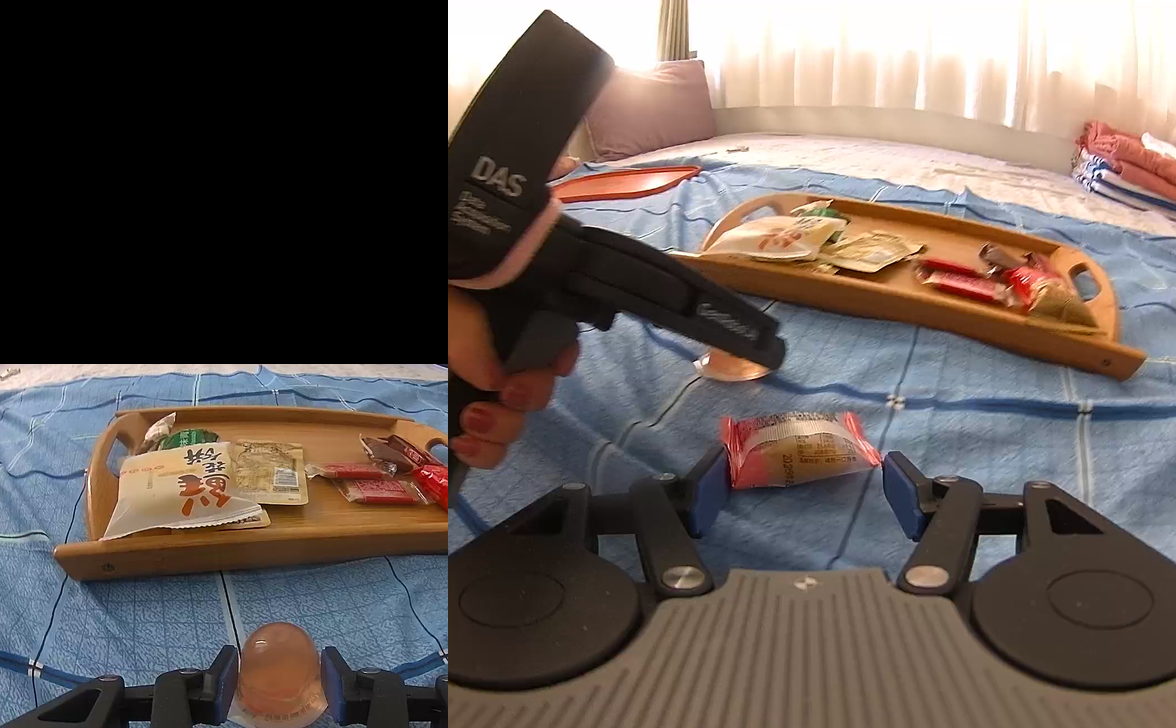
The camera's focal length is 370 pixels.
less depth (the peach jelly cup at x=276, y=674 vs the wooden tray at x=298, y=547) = the peach jelly cup
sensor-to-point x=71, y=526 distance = 252 millimeters
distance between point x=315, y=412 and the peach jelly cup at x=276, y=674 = 354 millimeters
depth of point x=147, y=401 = 452 millimeters
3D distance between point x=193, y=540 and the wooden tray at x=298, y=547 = 62 millimeters
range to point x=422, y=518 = 257 millimeters
